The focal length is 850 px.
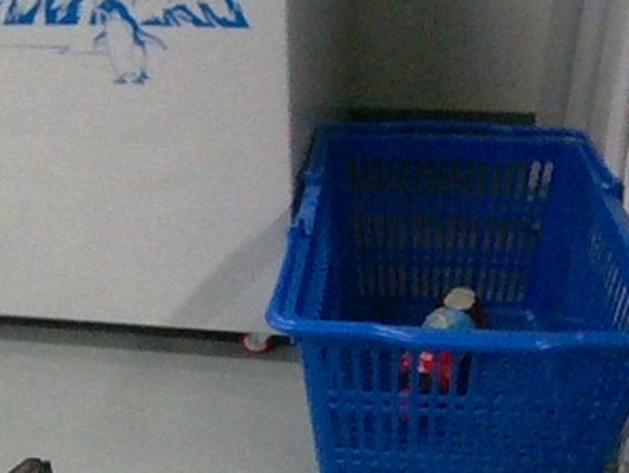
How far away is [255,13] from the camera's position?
31.50 inches

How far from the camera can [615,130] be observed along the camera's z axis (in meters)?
0.86

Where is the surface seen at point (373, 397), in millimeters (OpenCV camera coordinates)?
(51, 139, 720)

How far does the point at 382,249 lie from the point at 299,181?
174 mm

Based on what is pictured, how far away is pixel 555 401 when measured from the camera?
691 millimetres

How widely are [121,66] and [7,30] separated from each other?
0.377 feet

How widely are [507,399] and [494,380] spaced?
0.081 feet

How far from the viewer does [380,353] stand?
2.262 feet

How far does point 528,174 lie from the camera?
996 mm

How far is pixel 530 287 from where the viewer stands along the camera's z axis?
1038 mm

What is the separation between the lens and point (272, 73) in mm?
825

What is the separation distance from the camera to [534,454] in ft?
2.40

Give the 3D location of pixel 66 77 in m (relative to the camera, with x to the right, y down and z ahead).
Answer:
(-0.244, -0.156, 0.848)
